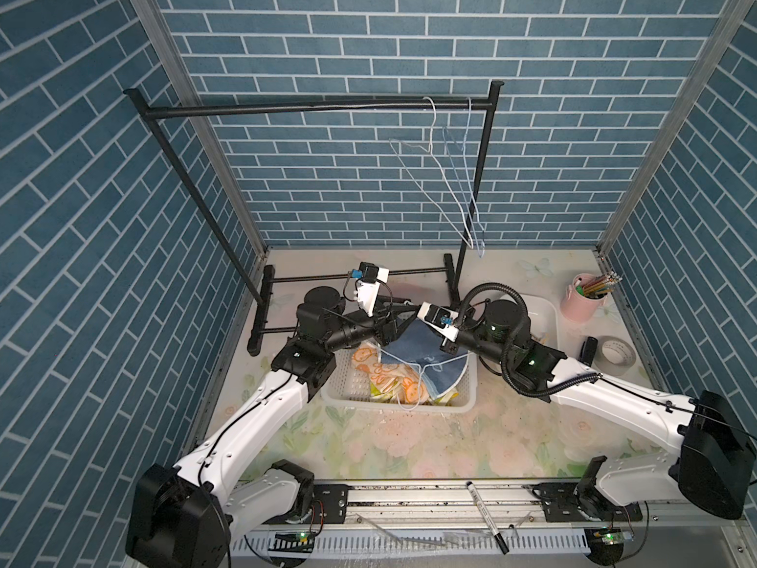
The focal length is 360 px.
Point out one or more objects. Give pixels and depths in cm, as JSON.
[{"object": "orange bunny towel", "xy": [407, 383], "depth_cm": 82.5}, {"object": "bundle of coloured pencils", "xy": [604, 284], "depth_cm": 93.3}, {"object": "pink metal pen bucket", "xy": [580, 308], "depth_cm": 101.8}, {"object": "roll of tape", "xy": [613, 356], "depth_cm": 98.6}]
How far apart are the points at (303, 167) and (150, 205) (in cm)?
40.0
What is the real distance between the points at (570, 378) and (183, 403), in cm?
86.8
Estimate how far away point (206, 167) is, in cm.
96.8
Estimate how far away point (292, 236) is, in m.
1.230
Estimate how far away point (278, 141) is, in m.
0.974
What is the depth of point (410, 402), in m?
0.831
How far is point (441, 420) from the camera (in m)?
0.869
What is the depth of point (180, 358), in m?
0.845
